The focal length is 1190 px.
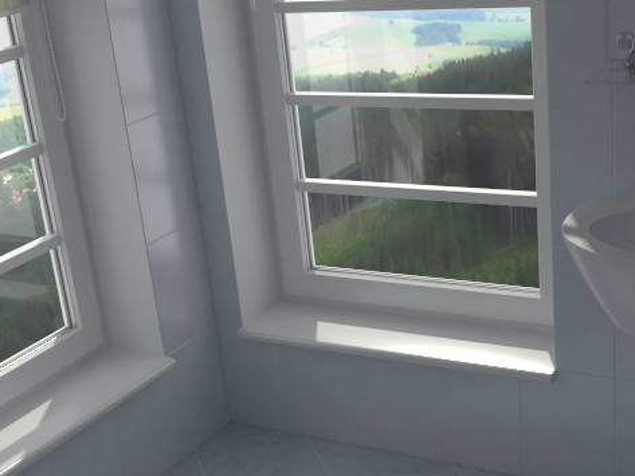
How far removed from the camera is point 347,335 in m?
3.36

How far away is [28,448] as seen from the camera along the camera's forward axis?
2.90 metres

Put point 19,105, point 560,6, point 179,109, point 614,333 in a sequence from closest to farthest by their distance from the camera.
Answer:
point 560,6 < point 614,333 < point 19,105 < point 179,109

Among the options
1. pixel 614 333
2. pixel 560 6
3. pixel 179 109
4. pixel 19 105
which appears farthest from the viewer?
pixel 179 109

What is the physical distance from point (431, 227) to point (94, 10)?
3.49 ft

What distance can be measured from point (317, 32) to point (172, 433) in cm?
120

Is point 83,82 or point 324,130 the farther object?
point 324,130

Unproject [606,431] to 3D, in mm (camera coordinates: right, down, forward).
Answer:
(731, 489, 2994)

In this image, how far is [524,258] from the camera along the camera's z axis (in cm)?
319

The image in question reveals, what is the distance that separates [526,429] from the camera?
123 inches

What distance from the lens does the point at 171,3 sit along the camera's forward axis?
325cm

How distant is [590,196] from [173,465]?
1438 mm

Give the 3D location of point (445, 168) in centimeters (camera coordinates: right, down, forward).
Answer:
(34, -19, 323)

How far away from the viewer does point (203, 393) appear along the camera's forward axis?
3527 mm

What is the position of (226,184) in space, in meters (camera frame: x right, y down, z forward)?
(-0.26, -0.15, 3.38)

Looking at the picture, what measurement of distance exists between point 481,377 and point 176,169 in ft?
3.34

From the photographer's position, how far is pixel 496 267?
3.25 m

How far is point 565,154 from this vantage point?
9.24 feet

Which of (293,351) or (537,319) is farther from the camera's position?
(293,351)

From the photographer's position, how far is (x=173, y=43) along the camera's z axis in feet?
10.8

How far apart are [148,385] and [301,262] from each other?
604mm

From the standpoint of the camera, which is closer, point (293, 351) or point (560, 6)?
point (560, 6)

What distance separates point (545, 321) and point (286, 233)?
824mm
